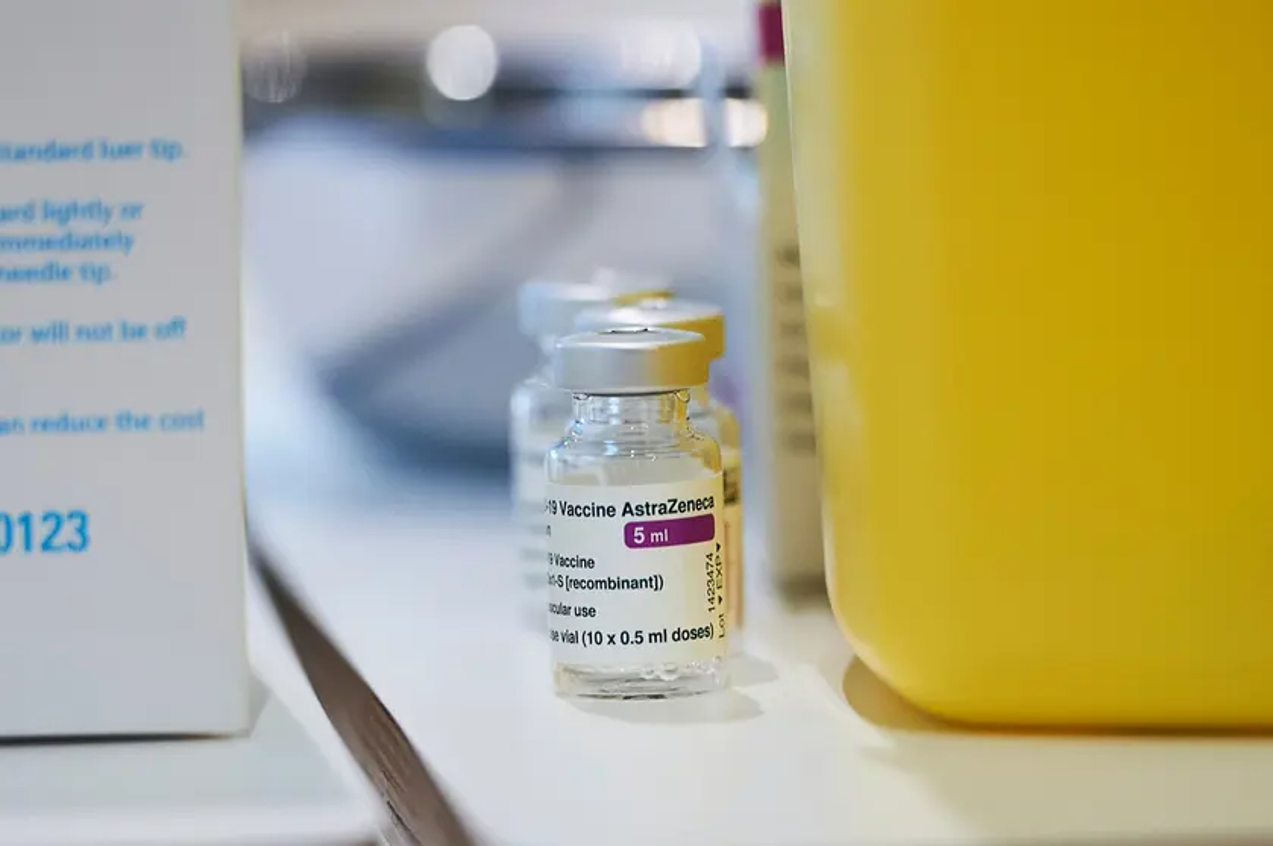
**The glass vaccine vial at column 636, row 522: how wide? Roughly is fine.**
2 cm.

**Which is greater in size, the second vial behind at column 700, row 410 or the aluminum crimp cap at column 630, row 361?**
The second vial behind.

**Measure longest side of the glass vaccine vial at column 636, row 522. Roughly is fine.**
5 cm.

